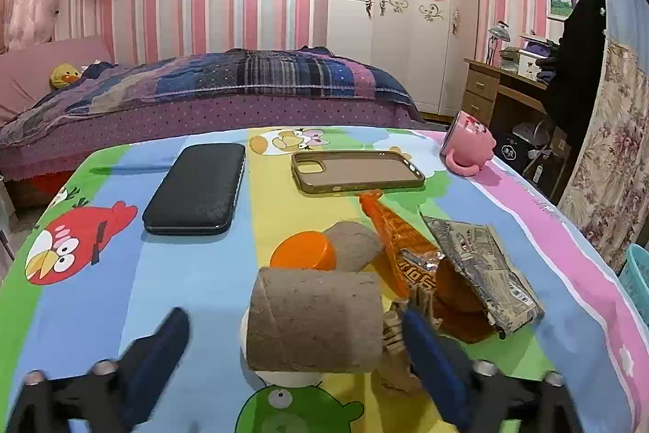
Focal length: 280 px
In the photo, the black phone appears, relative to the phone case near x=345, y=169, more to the left.
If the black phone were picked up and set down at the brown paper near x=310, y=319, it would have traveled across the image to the right.
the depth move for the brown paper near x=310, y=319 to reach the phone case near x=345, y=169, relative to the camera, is farther
